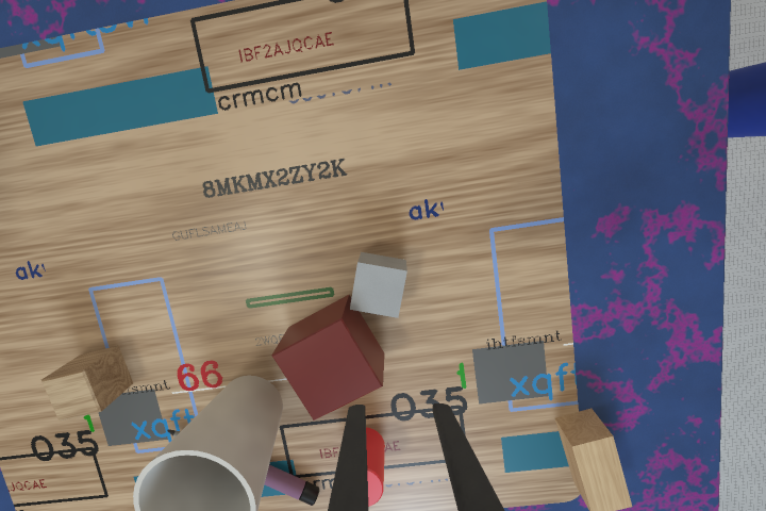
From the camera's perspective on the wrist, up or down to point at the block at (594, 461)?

down

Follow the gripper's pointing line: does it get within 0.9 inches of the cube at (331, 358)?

no

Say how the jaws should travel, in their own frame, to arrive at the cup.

3.6 inches left, then 2.5 inches down, then 2.7 inches forward

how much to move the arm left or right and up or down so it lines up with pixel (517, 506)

4.2 inches right, then 7.0 inches down

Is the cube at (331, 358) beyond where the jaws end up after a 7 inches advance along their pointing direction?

no

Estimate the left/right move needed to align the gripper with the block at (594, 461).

5.5 inches right

